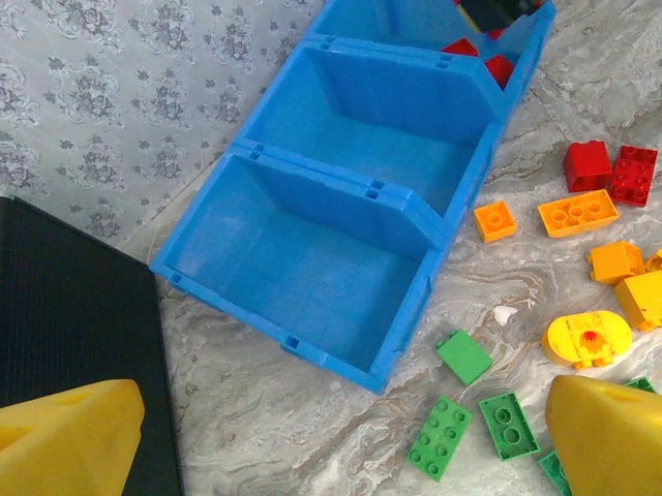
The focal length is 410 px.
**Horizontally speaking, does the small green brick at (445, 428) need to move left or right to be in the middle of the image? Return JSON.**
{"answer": "left"}

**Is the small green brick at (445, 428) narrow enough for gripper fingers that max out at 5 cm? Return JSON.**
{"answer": true}

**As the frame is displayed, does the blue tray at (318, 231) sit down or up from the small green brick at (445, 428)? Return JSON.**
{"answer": "up"}

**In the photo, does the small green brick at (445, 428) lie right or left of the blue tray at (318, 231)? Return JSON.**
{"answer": "right"}

